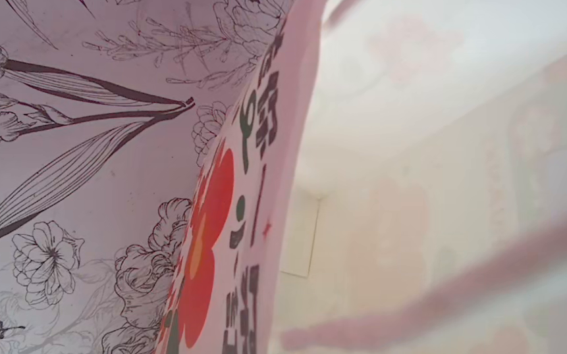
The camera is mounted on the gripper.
Out of the spot at pixel (227, 340) and the spot at pixel (62, 215), which one is the farther away? Answer in a sentence.
Of the pair the spot at pixel (227, 340) and the spot at pixel (62, 215), the one farther out is the spot at pixel (62, 215).
What is the depth value of the spot at pixel (269, 298), in centimetres? Answer in a sentence.
The spot at pixel (269, 298) lies at roughly 8.8 centimetres from the camera.
Camera distance of the spot at pixel (178, 56), in centimetres? Answer in a sentence.
From the viewpoint of this photo, the spot at pixel (178, 56) is 42.9 centimetres away.
The spot at pixel (272, 61) closer than the spot at pixel (39, 93)?
Yep
Estimate the distance between the camera and the spot at pixel (115, 128). In centimetres, please. Answer in a sentence.
Judging by eye, the spot at pixel (115, 128) is 39.2 centimetres from the camera.
Can you measure the spot at pixel (269, 298) to the spot at pixel (272, 61), in centimetres? Answer in a sentence.
A string stretched from the spot at pixel (269, 298) to the spot at pixel (272, 61) would measure 6.8 centimetres.
